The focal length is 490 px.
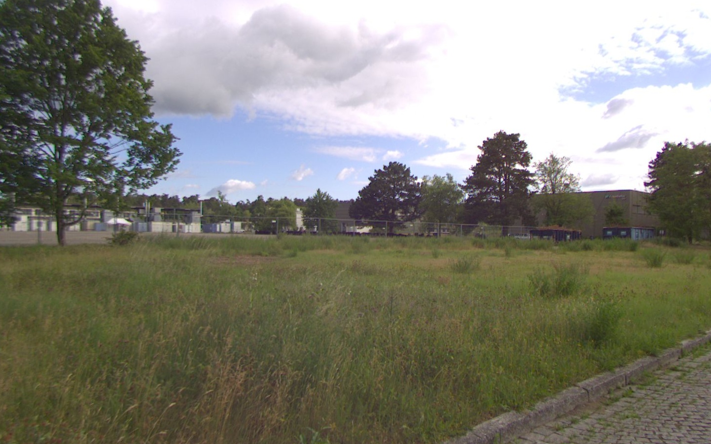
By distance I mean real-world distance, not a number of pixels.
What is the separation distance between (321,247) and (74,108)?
14.2 meters

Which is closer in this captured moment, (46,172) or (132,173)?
(46,172)

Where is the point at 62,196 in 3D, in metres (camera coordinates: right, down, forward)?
(-13.08, -1.10, 21.60)

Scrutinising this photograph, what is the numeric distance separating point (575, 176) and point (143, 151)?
238ft

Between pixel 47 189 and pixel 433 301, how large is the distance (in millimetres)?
19872

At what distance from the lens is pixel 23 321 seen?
5.83 meters

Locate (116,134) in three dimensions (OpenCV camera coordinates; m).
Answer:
(-11.14, -3.91, 22.65)

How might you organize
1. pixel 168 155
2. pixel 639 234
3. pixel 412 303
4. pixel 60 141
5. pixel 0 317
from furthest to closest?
pixel 639 234
pixel 168 155
pixel 60 141
pixel 412 303
pixel 0 317

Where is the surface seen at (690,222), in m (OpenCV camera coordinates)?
(30.03, 0.05, 44.64)

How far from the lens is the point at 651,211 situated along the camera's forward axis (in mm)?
48635

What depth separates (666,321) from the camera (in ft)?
24.2

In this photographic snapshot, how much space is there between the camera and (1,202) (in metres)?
18.9

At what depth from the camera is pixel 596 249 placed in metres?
31.9

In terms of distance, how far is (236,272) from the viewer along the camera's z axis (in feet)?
43.1

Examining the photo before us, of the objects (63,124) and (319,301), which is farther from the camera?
(63,124)

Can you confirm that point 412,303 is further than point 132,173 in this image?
No

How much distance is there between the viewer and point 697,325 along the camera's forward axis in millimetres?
7434

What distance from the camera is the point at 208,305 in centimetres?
613

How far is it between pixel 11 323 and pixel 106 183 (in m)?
17.0

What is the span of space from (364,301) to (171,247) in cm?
1812

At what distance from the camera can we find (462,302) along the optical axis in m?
7.18

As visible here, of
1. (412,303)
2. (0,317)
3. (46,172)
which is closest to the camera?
(0,317)

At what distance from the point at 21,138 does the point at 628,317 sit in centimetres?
2328
